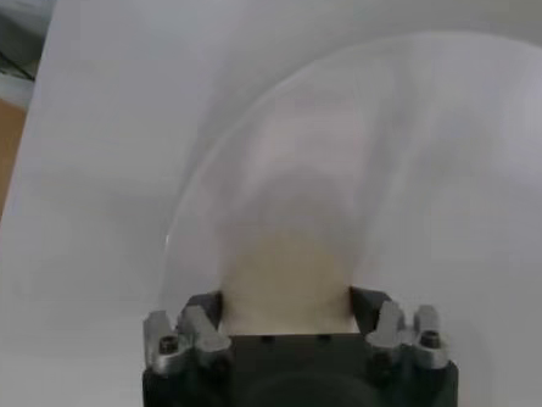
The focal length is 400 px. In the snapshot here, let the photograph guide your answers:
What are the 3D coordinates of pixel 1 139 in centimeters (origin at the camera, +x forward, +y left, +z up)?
(102.3, 68.1, 16.1)

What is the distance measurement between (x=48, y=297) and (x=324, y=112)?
0.690ft

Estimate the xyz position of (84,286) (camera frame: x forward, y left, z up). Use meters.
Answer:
(0.258, 0.120, -0.054)

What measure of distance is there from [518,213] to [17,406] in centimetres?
34.0

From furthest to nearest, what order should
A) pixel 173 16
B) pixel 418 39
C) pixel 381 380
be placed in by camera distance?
pixel 173 16 → pixel 418 39 → pixel 381 380

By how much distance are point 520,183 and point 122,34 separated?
0.261 m

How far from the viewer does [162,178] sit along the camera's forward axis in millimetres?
256

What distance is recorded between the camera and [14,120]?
3.347 feet

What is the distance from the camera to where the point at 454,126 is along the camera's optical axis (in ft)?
0.759

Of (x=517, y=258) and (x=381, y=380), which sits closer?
(x=381, y=380)

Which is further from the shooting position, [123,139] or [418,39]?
[123,139]

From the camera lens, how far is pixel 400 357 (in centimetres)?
15.2

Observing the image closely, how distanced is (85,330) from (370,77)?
9.24 inches

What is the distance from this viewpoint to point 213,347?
0.149 metres

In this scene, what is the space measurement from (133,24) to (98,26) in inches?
0.90

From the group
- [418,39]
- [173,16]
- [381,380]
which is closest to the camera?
[381,380]

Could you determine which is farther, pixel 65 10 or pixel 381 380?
pixel 65 10

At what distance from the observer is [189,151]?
0.837 feet

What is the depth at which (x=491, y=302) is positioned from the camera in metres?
0.241

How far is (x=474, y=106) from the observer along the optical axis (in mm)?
227

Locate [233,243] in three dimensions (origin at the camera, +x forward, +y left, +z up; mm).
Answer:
(239, 22, -24)

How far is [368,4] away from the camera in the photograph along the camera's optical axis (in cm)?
24.9
